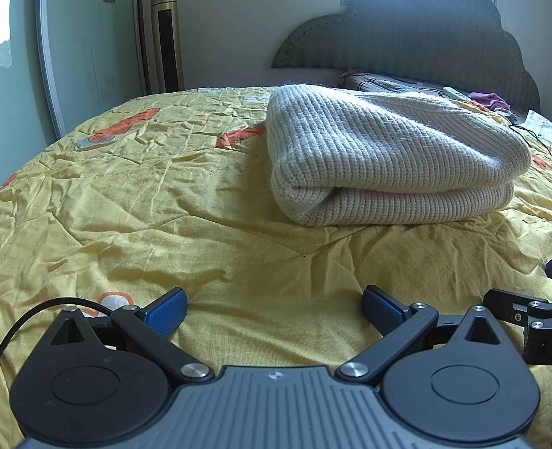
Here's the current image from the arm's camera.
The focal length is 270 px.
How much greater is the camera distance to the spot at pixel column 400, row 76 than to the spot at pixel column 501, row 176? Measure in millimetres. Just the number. 1126
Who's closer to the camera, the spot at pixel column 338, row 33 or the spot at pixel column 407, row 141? spot at pixel column 407, row 141
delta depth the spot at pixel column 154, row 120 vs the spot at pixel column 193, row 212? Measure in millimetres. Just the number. 229
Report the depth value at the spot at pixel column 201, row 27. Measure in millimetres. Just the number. 1125
